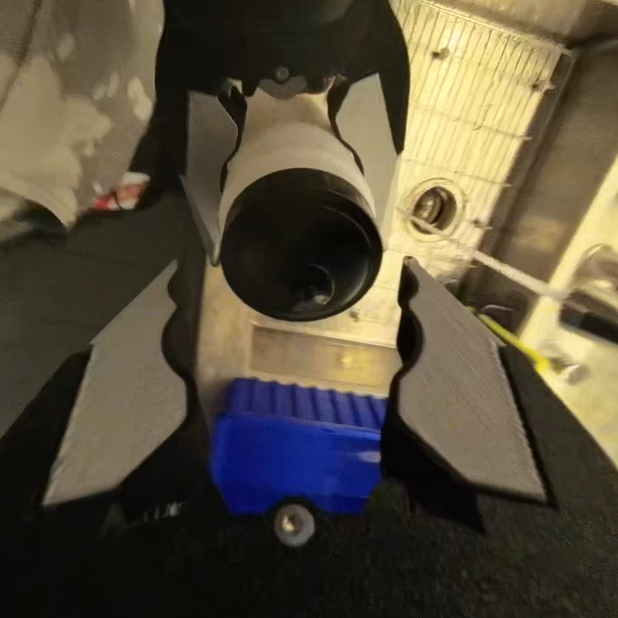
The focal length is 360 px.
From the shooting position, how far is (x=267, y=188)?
12.9cm

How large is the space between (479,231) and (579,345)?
0.815ft

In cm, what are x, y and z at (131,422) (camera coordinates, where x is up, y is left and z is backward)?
(-2.2, 3.5, -7.1)

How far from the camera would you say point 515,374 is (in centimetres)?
8.4

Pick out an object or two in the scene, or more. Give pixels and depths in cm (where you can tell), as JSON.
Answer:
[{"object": "steel sink", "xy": [610, 75], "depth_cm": 48.9}, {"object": "wire grid", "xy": [485, 126]}, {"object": "cap", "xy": [300, 246], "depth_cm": 13.5}]

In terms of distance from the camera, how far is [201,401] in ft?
1.905

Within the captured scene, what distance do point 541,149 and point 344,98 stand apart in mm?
593

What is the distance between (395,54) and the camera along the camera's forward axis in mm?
151

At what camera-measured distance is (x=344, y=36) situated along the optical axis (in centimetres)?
14.2

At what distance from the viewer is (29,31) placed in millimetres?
181

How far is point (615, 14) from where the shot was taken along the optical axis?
0.421 meters

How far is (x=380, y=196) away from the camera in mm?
195

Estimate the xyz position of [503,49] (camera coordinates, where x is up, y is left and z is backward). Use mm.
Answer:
(399, -296, -537)

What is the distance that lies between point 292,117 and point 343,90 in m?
0.035

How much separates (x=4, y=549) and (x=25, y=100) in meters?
0.249
